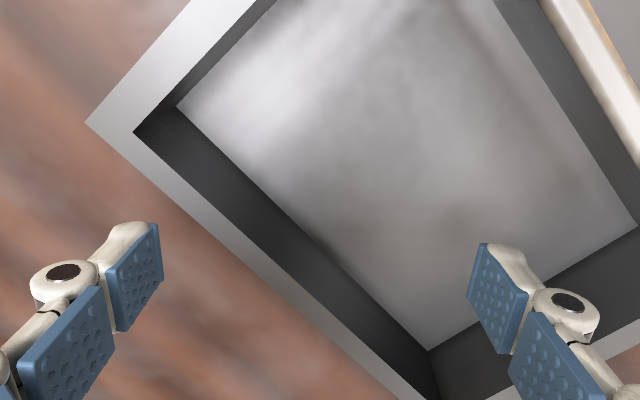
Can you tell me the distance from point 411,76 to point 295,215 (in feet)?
0.23

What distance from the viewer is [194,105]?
5.92 inches

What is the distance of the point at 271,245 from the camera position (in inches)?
5.54

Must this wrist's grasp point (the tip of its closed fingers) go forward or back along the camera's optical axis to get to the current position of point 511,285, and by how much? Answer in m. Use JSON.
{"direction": "back", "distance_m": 0.026}

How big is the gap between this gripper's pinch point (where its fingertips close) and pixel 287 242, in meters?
0.02

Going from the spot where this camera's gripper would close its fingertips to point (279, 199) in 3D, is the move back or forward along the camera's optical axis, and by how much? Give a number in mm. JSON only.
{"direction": "forward", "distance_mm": 28}

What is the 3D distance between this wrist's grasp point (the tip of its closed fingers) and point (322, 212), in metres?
0.03

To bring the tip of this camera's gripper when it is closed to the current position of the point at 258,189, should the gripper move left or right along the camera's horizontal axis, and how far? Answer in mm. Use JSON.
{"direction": "left", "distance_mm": 24}

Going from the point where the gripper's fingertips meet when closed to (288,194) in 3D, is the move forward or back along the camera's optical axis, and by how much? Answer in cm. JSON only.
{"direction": "forward", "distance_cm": 2.7}

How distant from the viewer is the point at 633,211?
0.12m

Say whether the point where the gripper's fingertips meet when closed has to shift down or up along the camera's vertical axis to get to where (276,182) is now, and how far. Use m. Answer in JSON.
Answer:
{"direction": "up", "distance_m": 0.028}

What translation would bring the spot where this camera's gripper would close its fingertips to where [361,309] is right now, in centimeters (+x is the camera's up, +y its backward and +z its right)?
(-2.5, -2.9, 1.8)

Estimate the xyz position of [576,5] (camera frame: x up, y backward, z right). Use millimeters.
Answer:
(31, -64, 41)

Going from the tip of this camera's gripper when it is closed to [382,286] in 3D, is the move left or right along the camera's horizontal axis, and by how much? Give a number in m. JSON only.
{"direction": "right", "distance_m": 0.029}

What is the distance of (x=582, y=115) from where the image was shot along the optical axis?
9.4cm

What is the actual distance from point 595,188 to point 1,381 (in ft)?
0.64

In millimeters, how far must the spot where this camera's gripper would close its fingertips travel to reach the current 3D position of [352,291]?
41

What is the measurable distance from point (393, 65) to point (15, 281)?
203 mm

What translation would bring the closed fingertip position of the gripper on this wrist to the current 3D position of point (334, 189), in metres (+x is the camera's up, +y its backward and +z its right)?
(0.025, -0.025, 0.007)

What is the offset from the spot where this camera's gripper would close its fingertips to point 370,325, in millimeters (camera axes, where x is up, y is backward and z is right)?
(-31, -26, 22)
